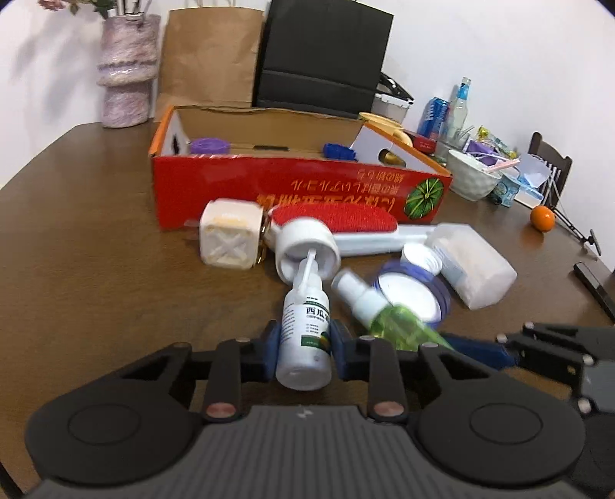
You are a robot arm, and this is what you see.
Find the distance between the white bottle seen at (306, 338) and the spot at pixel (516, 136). Approx. 1199 mm
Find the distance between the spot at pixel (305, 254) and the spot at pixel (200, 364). Approx. 120 mm
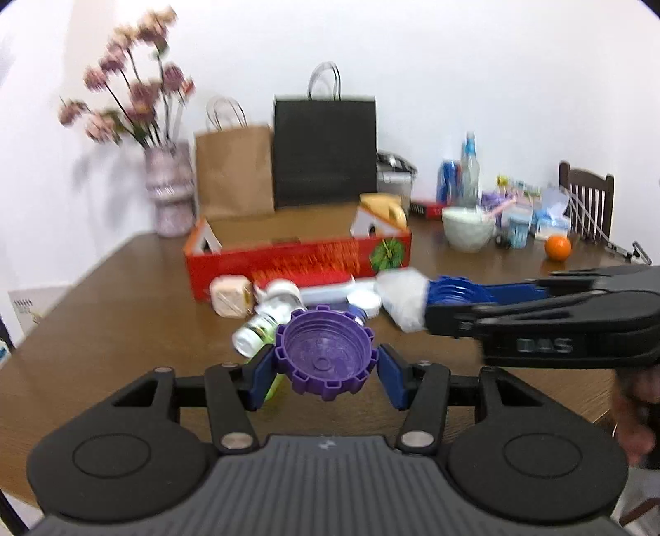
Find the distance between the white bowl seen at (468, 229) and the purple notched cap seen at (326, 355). Approx. 501 mm
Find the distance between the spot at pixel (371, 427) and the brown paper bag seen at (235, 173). Approx. 684 mm
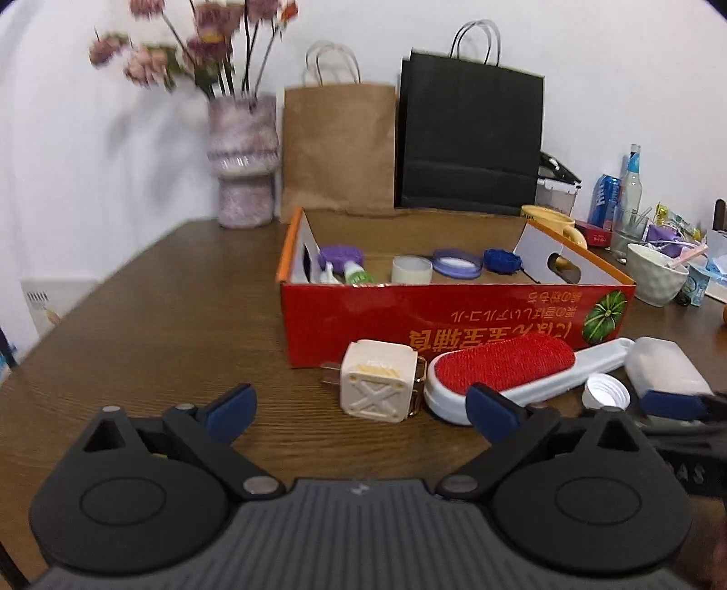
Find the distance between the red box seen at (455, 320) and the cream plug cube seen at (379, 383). Approx. 81 mm
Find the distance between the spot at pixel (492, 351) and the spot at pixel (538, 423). Approx. 149 mm
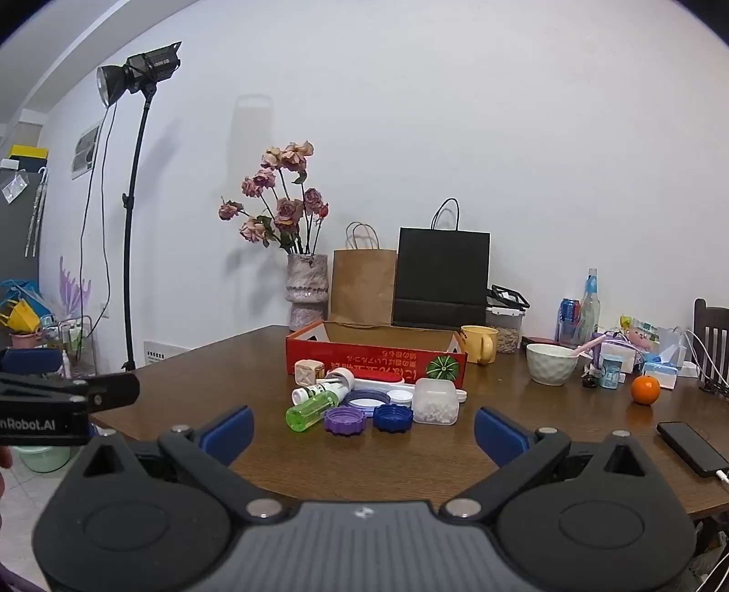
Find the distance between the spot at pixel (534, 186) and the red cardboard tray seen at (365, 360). Approx. 760 mm
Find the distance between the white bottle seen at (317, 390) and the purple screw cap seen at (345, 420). Approx. 94 mm
